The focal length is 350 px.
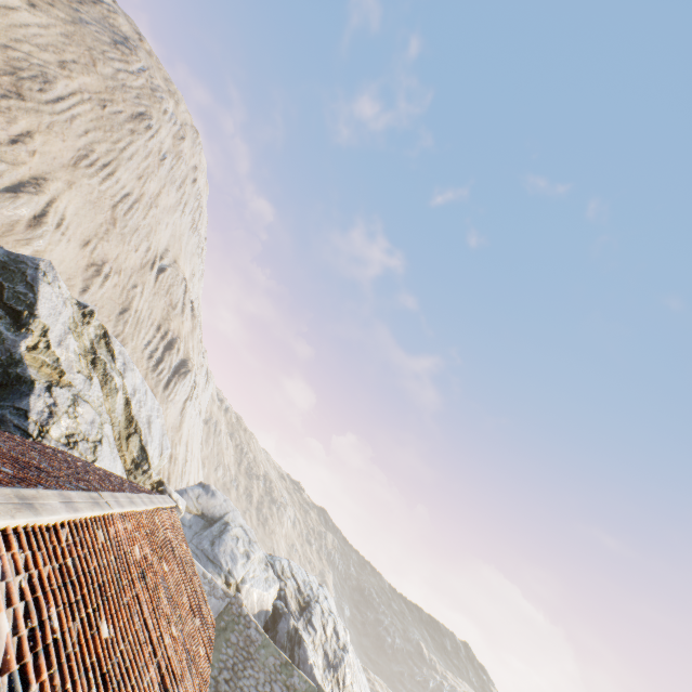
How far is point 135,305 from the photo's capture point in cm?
4118

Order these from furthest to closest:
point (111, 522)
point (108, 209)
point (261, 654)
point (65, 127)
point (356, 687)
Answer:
point (108, 209) > point (65, 127) > point (356, 687) > point (261, 654) > point (111, 522)

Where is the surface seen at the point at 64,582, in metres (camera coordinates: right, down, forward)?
(-3.12, 2.61, 3.83)

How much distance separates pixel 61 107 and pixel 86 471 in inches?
1737

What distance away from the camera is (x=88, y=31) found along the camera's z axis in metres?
44.6

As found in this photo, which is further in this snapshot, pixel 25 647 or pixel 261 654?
pixel 261 654

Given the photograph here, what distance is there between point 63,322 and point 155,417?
292 inches

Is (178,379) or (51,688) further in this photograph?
(178,379)

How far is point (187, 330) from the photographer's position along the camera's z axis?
5340cm

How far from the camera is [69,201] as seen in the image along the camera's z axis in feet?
111

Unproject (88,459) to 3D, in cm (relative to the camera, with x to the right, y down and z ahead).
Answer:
(-1001, 440, 1339)

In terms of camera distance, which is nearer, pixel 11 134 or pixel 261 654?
pixel 261 654

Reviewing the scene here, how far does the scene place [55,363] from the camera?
13727mm

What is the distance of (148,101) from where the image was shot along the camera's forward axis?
5333cm

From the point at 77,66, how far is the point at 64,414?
157 feet

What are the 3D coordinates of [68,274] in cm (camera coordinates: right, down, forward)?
(-2565, -659, 3189)

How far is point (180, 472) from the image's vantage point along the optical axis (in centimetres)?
4028

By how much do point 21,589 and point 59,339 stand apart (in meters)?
14.4

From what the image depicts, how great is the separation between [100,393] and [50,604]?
14.9 meters

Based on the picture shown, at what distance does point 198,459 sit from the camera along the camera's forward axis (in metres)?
54.9

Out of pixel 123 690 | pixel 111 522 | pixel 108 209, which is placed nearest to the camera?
pixel 123 690

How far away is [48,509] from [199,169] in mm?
82835

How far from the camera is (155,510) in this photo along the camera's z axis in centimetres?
935
